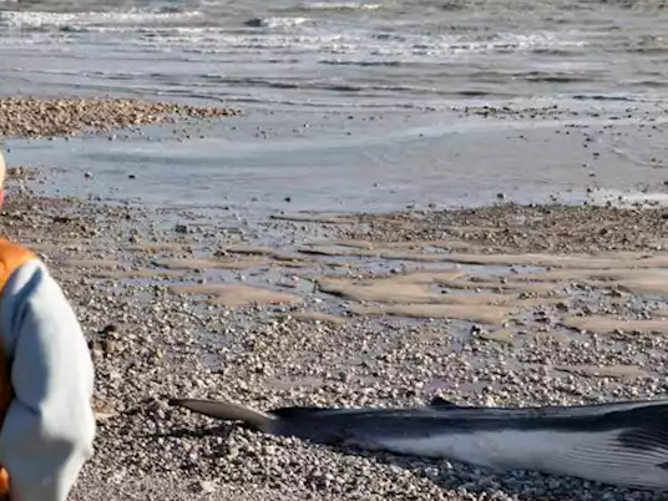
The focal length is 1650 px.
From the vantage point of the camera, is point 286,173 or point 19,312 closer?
point 19,312

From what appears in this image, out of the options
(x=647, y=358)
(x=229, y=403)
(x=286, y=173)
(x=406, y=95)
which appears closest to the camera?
(x=229, y=403)

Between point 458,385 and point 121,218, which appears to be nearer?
point 458,385

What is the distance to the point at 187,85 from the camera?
30297 mm

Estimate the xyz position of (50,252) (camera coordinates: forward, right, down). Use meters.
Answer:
(13.56, -2.27, 0.02)

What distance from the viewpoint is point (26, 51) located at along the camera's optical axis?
131 ft

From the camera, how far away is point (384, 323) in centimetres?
1091

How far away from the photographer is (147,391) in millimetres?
8938

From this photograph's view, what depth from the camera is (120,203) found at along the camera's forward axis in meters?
16.3

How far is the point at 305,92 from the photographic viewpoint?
95.2ft

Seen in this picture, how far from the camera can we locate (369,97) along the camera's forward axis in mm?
28173

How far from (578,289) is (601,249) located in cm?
176

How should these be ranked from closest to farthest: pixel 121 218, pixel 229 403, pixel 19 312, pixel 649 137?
pixel 19 312, pixel 229 403, pixel 121 218, pixel 649 137

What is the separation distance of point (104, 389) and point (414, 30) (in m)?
39.5

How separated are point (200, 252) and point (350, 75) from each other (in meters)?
19.4

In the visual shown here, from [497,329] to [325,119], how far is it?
14482 mm

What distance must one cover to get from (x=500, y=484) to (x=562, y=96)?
70.5ft

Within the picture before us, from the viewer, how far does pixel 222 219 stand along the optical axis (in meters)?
15.3

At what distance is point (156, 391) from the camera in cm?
893

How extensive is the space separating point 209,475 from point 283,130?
16053 mm

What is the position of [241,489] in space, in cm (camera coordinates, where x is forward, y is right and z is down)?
(724, -40, 104)

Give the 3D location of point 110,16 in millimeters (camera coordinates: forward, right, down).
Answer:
(56151, -7412, -7778)

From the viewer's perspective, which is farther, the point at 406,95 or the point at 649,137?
the point at 406,95
